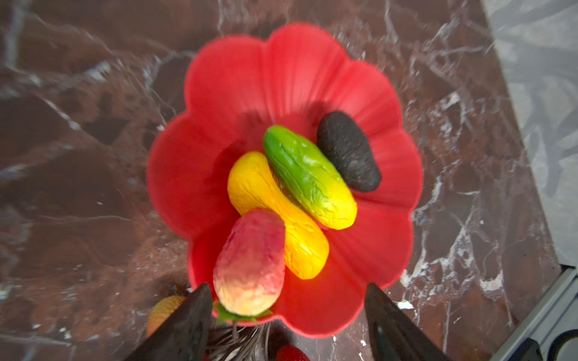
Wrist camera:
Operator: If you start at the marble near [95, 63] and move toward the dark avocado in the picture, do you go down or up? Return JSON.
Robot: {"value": "down"}
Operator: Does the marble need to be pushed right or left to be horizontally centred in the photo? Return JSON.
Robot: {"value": "right"}
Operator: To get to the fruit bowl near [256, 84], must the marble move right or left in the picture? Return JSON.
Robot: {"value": "right"}
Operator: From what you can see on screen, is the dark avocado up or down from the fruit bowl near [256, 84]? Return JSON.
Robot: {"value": "down"}
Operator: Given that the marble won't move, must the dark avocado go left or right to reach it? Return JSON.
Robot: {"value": "left"}
